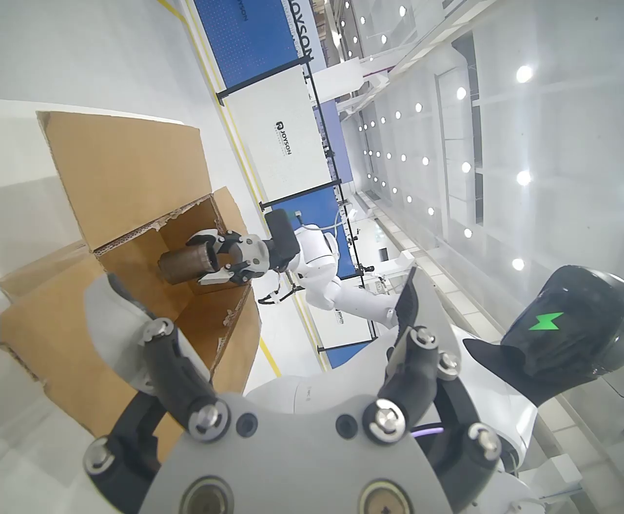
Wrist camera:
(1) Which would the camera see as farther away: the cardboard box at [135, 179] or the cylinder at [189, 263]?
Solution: The cylinder.
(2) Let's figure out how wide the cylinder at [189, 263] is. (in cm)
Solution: It measures about 4.9 cm.
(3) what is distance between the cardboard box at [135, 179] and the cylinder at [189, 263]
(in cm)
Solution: roughly 13.1 cm
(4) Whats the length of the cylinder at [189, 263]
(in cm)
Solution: around 8.4 cm
